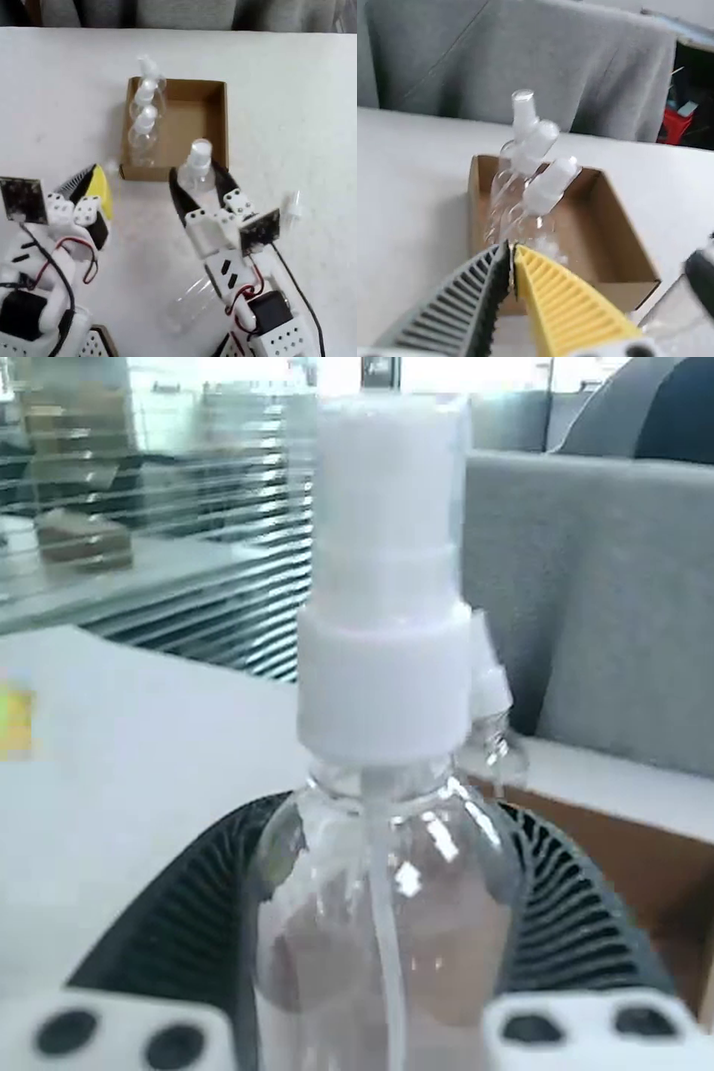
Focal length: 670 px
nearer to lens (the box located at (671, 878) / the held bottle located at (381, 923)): the held bottle
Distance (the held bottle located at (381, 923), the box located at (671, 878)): 25.5 cm
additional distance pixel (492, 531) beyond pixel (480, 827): 36.3 cm
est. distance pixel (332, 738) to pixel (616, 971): 4.5 cm
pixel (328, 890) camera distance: 9.0 cm
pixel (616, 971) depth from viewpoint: 8.0 cm
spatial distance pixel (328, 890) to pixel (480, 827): 2.4 cm
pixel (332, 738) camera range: 8.8 cm
